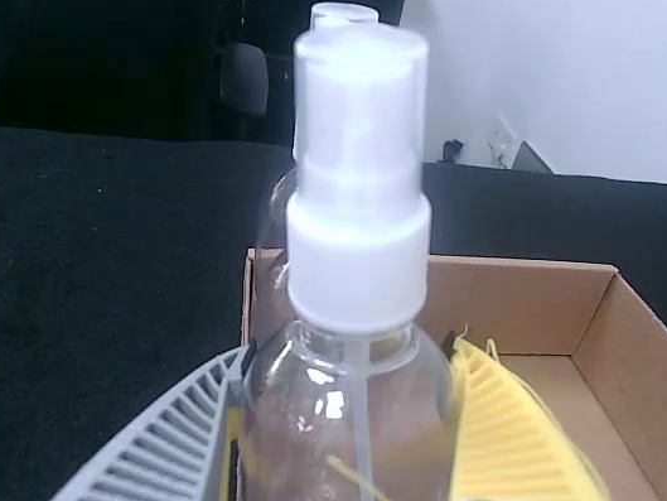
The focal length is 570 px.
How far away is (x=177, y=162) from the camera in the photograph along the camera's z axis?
38.6cm

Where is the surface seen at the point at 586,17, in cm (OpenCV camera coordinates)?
(46.8, -43.1, 106.3)

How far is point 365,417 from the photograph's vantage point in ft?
0.316

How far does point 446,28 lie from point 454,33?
0.022 m

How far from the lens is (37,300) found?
0.866 ft

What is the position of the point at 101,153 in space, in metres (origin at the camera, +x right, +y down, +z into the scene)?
(-0.153, -0.064, 0.380)

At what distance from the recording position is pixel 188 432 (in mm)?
97

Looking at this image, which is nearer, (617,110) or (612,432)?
(612,432)

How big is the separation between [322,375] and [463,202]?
12.95 inches

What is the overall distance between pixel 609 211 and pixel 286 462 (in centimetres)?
40.3

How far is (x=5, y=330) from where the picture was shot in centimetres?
24.7

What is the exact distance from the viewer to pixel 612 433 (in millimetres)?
248

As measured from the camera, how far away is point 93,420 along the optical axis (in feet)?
0.716

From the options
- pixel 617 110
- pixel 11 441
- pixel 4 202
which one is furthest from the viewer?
pixel 617 110

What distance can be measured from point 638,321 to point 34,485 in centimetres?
23.9

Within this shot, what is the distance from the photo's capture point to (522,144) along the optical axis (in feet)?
4.271

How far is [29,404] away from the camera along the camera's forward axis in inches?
8.64

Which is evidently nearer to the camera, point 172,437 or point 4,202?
point 172,437

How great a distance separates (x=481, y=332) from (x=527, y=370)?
0.103 ft

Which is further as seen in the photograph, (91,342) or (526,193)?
(526,193)

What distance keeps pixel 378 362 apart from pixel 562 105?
1189 mm

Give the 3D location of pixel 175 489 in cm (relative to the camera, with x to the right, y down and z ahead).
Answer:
(-2.4, 3.6, 8.6)

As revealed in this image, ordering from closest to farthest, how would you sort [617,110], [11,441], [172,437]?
[172,437]
[11,441]
[617,110]
